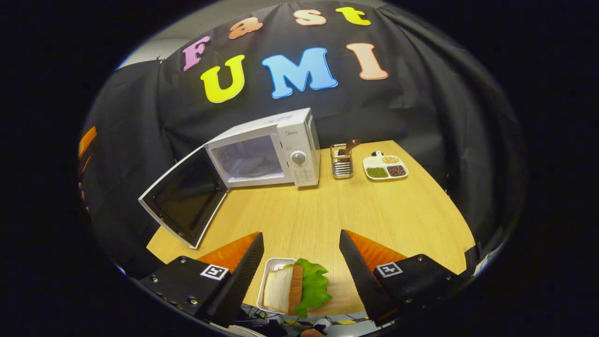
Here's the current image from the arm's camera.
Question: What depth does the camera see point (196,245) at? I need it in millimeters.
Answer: Approximately 322 millimeters.

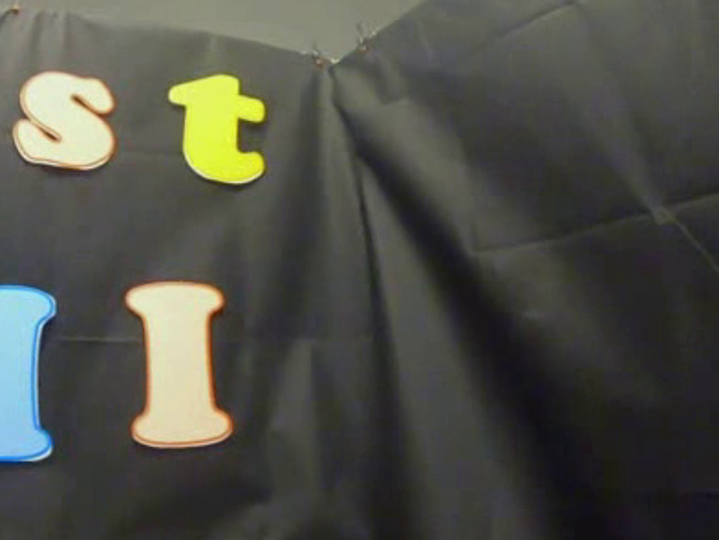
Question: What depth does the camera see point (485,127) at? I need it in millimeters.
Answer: Approximately 957 millimeters.

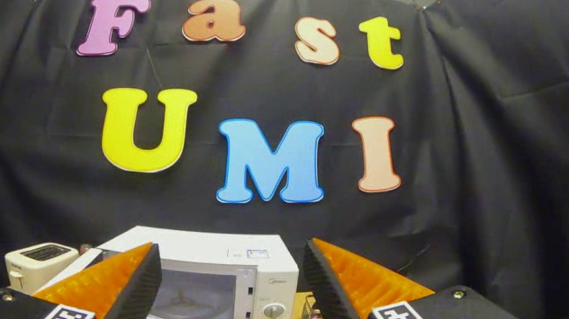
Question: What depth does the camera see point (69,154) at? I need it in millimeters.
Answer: Approximately 768 millimeters.

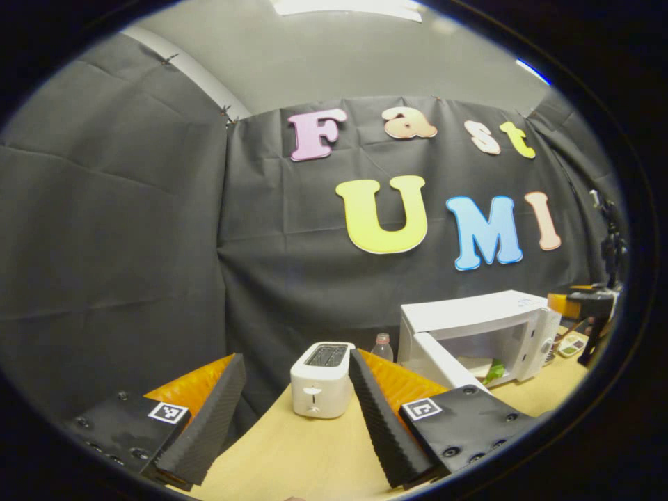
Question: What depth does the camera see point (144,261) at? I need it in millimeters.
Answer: Approximately 464 millimeters.

